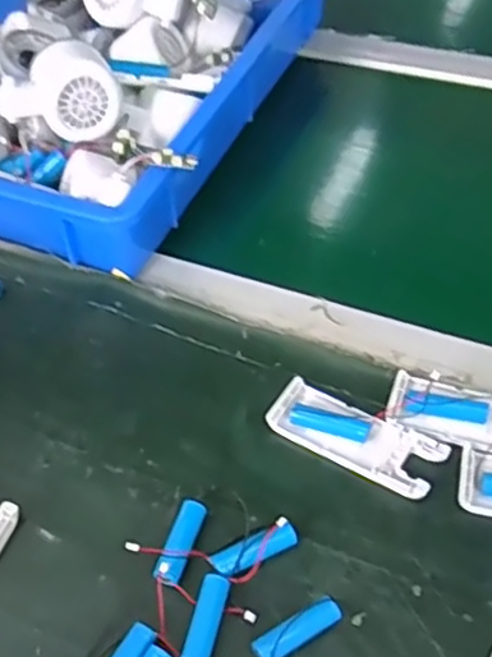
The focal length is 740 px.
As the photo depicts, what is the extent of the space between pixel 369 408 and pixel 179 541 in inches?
5.98

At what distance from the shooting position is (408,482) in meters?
0.430

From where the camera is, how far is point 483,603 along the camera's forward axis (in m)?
0.389

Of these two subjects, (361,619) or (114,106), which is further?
(114,106)

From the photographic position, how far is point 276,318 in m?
0.527

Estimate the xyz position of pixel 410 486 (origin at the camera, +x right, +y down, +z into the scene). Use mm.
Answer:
(96, 92, 429)

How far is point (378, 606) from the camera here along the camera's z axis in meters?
0.391

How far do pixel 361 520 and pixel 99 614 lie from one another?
0.159 metres

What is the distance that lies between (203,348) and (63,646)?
0.722 feet

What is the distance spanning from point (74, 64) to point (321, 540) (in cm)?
35.3

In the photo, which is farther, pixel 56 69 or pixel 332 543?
pixel 56 69

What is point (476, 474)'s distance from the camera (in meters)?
0.433

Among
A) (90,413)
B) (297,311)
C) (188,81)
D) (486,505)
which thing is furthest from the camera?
(188,81)

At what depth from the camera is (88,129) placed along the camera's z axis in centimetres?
55.0

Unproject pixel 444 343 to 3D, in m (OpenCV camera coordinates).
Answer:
(0.131, 0.011, 0.502)

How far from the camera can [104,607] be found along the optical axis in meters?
0.392

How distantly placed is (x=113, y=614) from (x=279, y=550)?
0.099 m

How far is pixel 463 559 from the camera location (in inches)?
16.08

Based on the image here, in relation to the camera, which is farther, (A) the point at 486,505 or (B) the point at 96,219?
(B) the point at 96,219

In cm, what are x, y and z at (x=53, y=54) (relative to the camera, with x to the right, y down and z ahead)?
(-13.4, -18.7, 53.4)

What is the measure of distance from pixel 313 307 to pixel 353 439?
0.375 feet

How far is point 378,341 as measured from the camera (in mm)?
511

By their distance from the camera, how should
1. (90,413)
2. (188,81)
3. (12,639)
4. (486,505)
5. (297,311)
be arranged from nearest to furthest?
1. (12,639)
2. (486,505)
3. (90,413)
4. (297,311)
5. (188,81)
